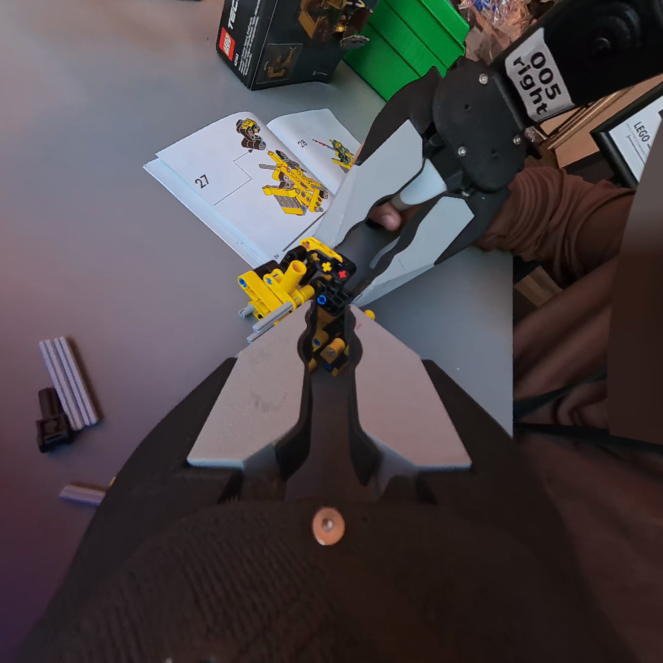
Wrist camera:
Give the depth of pixel (49, 106) relative to the camera.
[A] 12.7 in
[B] 6.1 in
[C] 26.3 in
[D] 3.0 in
[B] 6.1 in

How far is it from pixel (160, 549) over to pixel (97, 497)?
[A] 1.6 in
[B] 3.3 in
[B] 3.3 in

Depth comparison between pixel (160, 549) and pixel (294, 128): which is farther?
[A] pixel (294, 128)
[B] pixel (160, 549)
[A] pixel (294, 128)

Where along the depth axis is pixel (297, 295), counting from the camera?
[A] 5.7 in
[B] 11.3 in
[A] 5.7 in

Depth reading at pixel (153, 361)?
[A] 12.2 in
[B] 5.2 in
[C] 3.4 in
[D] 8.0 in
[B] 5.2 in

Going by depth from the camera, is pixel (71, 220) the nearer one relative to pixel (97, 497)?
[A] Yes
[B] No
[B] No

Measure pixel (297, 295) to pixel (153, 361), straight line.
[A] 5.1 in
[B] 15.0 in
[C] 3.0 in
[D] 8.8 in
[C] 3.0 in

